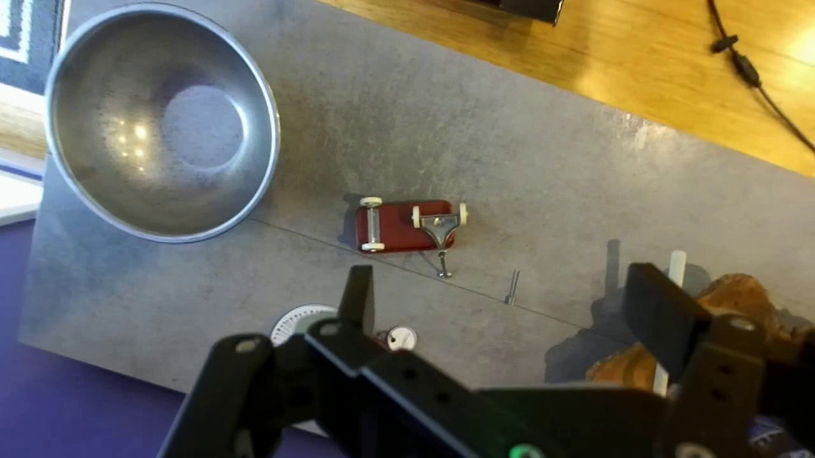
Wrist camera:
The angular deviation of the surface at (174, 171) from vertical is 69°.
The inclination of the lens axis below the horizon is 78°.
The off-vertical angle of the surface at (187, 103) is 88°.
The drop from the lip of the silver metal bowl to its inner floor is 78 mm.
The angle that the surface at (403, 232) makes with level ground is 16°.
